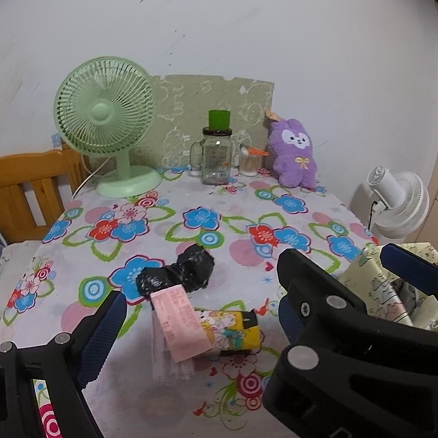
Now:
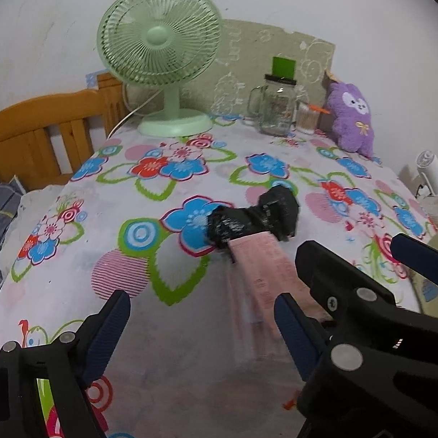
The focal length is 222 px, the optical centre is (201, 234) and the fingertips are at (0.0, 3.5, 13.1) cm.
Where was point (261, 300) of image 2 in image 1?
[166, 336]
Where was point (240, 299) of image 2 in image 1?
[156, 335]
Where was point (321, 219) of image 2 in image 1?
[241, 264]
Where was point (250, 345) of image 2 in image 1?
[162, 367]
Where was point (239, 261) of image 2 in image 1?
[155, 309]
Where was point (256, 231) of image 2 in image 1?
[171, 285]
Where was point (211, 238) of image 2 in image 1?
[140, 291]
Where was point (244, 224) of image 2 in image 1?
[162, 280]
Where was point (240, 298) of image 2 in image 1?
[156, 335]
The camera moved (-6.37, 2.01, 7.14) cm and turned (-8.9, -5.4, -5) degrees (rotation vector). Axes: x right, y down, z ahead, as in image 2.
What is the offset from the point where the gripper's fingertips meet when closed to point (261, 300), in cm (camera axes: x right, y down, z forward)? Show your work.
Same point in image 1: (166, 336)
Lens distortion: too large to triangulate
Depth by eye ≈ 14.4 cm
Right of the camera ≈ 4.1 cm
Down from the camera ≈ 4.6 cm
Offset = (right, down, depth) - fingertips = (4.1, 4.6, 14.4) - (0.0, 3.5, 13.1) = (4.1, 1.1, 1.3) cm
Is that point where the fingertips would close? maybe
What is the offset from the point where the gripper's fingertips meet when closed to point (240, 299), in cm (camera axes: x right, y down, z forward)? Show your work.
Same point in image 1: (156, 335)
Lens distortion: too large to triangulate
Depth by eye ≈ 17.0 cm
Right of the camera ≈ 3.1 cm
Down from the camera ≈ 5.2 cm
Offset = (right, down, depth) - fingertips = (3.1, 5.2, 17.0) - (0.0, 3.5, 13.1) = (3.1, 1.7, 3.9) cm
Is that point where the fingertips would close? no
